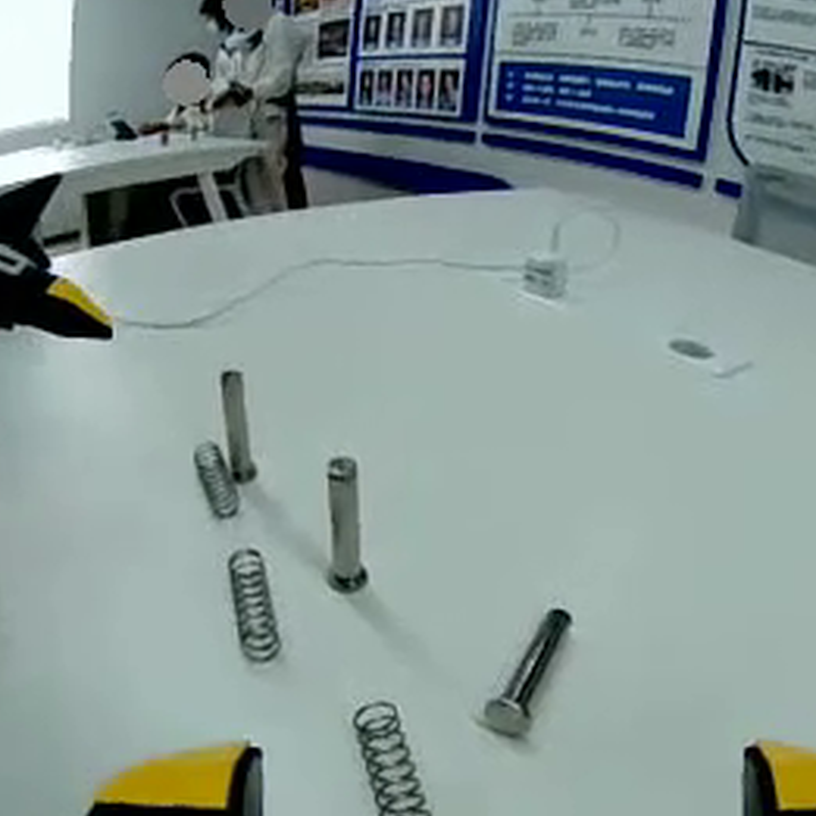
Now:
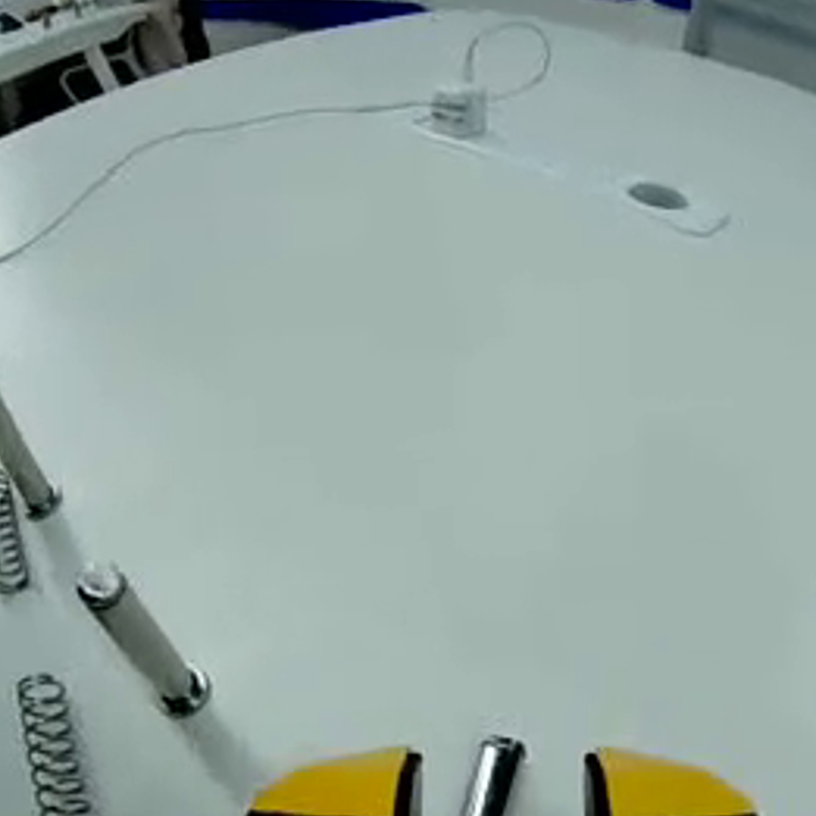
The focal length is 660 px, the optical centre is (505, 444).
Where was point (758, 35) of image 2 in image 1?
[797, 224]
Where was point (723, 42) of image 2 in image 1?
[770, 229]
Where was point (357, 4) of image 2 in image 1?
[447, 172]
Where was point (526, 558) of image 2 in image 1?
[584, 536]
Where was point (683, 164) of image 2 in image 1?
[717, 327]
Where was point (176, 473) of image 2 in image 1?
hidden
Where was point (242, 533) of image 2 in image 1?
[398, 505]
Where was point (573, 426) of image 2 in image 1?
[619, 476]
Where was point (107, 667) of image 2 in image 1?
[299, 562]
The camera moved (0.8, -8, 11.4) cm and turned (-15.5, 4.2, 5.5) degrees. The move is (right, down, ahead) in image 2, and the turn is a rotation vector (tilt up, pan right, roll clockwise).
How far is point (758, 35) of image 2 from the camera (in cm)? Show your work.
Match in image 1: (797, 224)
Lens distortion: too large to triangulate
Estimated depth: about 80.2 cm
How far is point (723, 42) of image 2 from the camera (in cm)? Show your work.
Match in image 1: (770, 229)
Lens distortion: too large to triangulate
Estimated depth: about 83.0 cm
